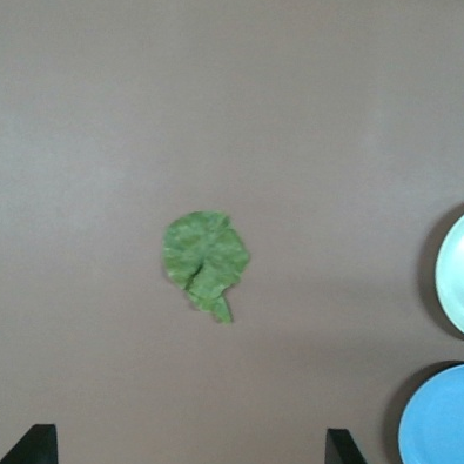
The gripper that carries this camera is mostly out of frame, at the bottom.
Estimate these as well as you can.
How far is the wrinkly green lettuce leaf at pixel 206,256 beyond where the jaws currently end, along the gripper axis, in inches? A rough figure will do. 17 in
